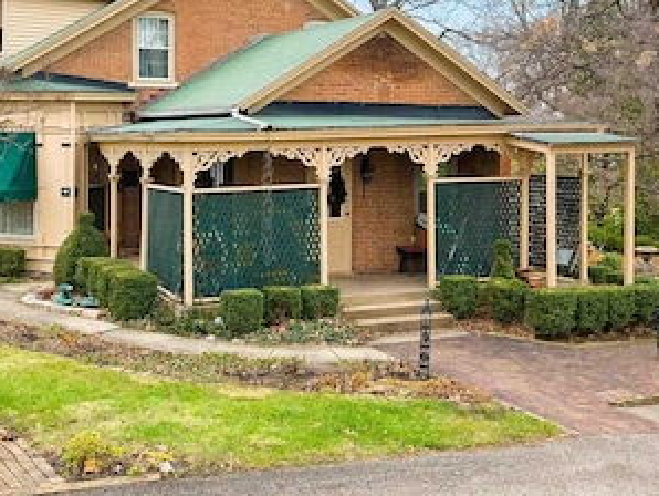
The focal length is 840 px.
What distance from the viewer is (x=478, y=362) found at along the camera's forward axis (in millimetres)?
12440

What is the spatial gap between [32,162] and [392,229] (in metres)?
7.68

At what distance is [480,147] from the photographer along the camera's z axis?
16.6m

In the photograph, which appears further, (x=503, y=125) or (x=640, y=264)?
(x=640, y=264)

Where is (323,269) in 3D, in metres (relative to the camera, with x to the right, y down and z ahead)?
(-0.11, 0.33, 14.22)

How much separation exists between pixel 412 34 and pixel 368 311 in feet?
19.1

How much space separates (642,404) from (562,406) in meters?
1.17

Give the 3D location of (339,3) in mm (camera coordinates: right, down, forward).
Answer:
(254, -6427, 21588)

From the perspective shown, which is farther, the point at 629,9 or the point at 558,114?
the point at 558,114

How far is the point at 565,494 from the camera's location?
24.1ft

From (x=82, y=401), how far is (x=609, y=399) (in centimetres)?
636

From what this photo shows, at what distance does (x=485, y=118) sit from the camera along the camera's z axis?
17.2 metres

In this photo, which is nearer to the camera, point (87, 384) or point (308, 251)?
point (87, 384)

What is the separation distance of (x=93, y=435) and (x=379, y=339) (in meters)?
6.56

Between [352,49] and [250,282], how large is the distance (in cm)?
522

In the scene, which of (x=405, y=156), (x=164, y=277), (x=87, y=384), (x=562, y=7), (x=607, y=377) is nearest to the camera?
(x=87, y=384)

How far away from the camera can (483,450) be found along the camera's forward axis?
8532 millimetres

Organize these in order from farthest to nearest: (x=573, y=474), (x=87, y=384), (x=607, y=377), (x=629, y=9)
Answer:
(x=629, y=9)
(x=607, y=377)
(x=87, y=384)
(x=573, y=474)

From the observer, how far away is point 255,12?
66.7 ft

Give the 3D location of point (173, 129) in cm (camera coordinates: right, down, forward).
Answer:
(-269, -204, 1413)

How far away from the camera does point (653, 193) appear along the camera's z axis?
2168 centimetres

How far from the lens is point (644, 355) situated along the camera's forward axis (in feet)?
44.0

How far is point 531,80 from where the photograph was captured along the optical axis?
24.7m
